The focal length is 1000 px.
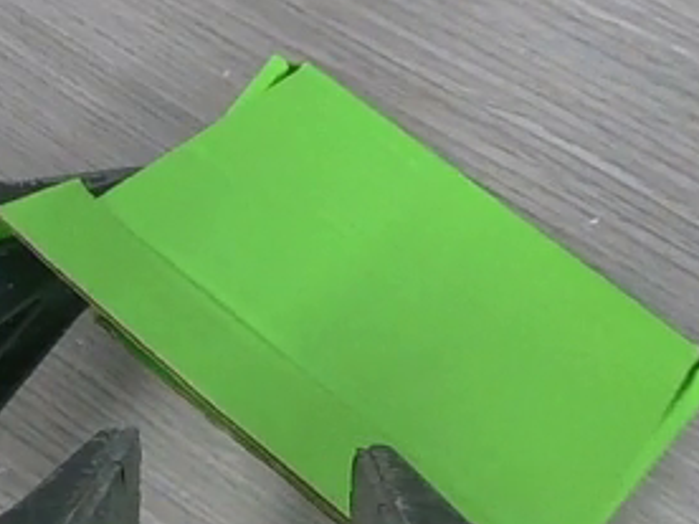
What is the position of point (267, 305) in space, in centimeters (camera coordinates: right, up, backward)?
(-1.6, -0.9, -19.6)

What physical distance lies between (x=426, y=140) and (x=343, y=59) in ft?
0.106

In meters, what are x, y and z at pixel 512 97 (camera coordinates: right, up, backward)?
(0.042, 0.043, -0.269)

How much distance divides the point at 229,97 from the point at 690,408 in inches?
5.62

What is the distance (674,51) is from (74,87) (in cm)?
16.2

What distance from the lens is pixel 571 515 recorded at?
0.624 ft

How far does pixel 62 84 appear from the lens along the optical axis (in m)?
0.280

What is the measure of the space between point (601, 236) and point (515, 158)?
0.098ft

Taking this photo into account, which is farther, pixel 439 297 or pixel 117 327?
pixel 439 297

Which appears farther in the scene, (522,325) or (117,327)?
(522,325)

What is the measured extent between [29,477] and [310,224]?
0.114 metres

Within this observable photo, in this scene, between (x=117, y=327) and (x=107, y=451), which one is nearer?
(x=107, y=451)

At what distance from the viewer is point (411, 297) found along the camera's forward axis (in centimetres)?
21.1

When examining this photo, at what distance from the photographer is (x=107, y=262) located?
0.183 metres

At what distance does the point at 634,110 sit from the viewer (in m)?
0.266

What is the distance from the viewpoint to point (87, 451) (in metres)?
0.129

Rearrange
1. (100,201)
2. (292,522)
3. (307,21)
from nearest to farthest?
1. (100,201)
2. (292,522)
3. (307,21)

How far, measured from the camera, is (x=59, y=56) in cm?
28.2

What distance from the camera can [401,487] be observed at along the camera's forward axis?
0.385 ft

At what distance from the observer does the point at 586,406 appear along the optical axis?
0.209m

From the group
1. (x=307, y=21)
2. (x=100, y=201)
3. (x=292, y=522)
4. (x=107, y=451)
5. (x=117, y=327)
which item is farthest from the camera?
(x=307, y=21)

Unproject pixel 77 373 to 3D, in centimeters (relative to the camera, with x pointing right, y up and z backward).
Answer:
(-7.5, -3.1, -26.6)

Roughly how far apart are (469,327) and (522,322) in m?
0.014
